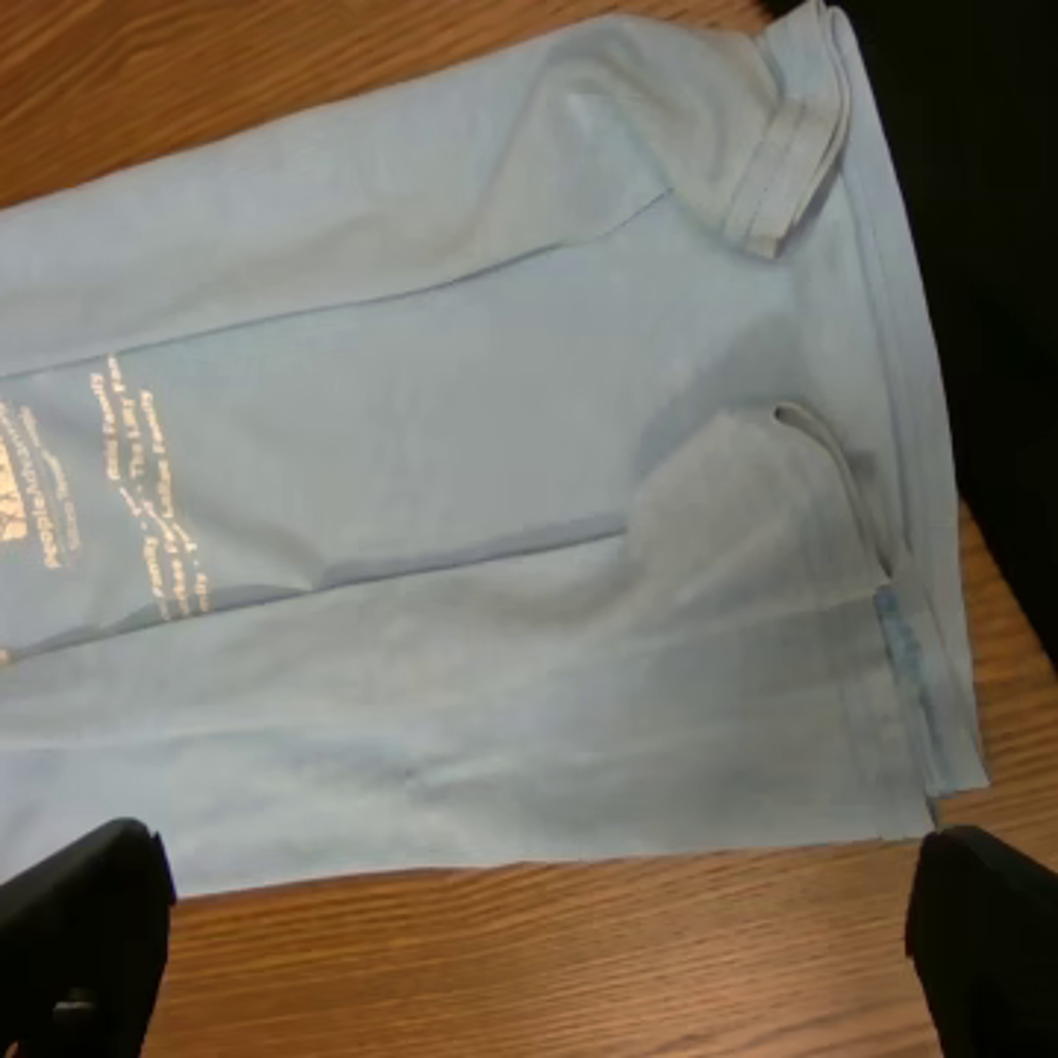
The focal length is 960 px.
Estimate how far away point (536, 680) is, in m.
0.308
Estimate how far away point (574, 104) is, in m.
0.279
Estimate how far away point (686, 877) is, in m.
0.306
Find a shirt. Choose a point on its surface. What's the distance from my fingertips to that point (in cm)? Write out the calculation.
Where the fingertips would meet: pixel (536, 875), depth ~ 9.5 cm
Shirt: pixel (342, 589), depth ~ 32.0 cm
Forward = object depth - fingertip depth = 32.0 - 9.5 = 22.5 cm
Right of the fingertips ~ -6.5 cm
Down from the fingertips ~ -1.3 cm
Total distance = sqrt(forward**2 + right**2 + down**2) = sqrt(22.5**2 + (-6.5)**2 + (-1.3)**2) = 23.5 cm
